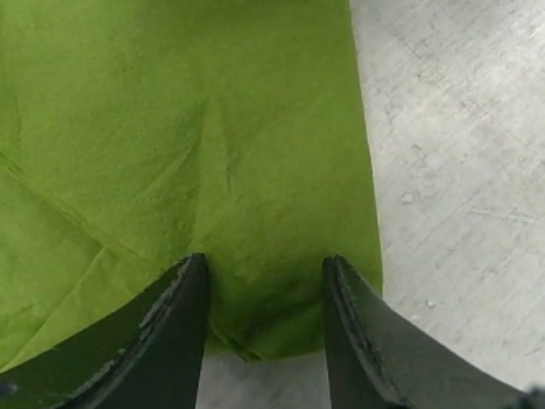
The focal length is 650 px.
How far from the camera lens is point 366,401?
0.228ft

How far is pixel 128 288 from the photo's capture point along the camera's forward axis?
151mm

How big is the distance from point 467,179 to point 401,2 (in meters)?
0.050

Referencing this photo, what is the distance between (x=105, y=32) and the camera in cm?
15.7

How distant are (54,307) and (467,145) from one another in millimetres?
109

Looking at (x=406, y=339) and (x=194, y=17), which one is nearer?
(x=406, y=339)

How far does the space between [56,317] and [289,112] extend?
0.073 metres

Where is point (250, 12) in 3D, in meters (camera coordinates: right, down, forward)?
(-0.005, -0.048, 0.161)

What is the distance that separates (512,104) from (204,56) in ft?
0.269

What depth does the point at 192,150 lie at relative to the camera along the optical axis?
0.154m

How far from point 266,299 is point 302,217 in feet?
0.069

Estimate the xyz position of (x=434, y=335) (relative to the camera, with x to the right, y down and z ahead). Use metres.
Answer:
(0.040, 0.033, 0.160)

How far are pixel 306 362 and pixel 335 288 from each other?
42 millimetres

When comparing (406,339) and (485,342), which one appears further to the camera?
(485,342)

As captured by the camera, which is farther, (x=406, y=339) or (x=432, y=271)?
(x=432, y=271)

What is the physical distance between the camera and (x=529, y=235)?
16.5 cm

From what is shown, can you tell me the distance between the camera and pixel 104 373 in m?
0.082

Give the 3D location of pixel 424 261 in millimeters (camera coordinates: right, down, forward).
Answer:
(38, 14, 162)

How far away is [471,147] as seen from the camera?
0.167m

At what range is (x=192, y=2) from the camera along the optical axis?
0.522 feet

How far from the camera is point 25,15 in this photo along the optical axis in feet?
0.515
